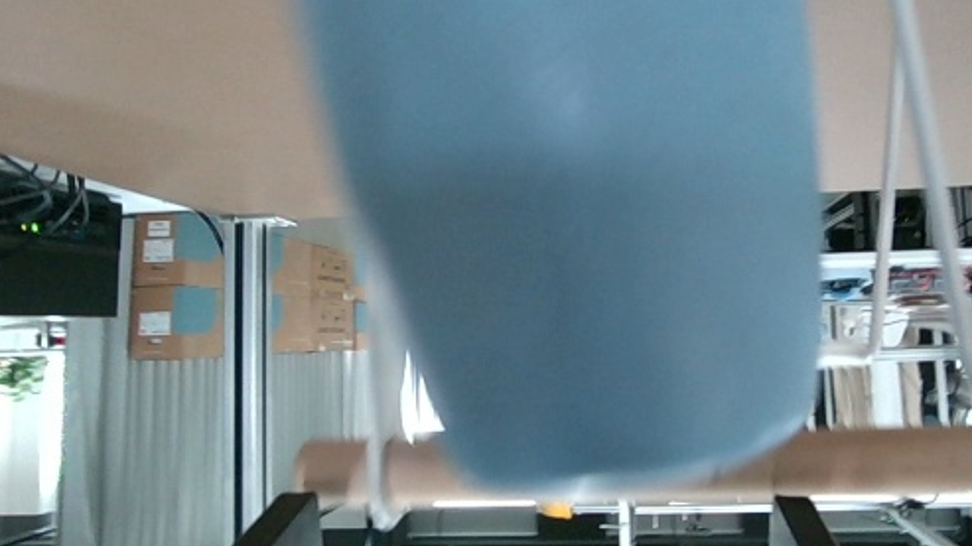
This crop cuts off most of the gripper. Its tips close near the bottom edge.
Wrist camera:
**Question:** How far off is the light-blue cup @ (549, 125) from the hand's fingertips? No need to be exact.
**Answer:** Around 4in, I'd say.

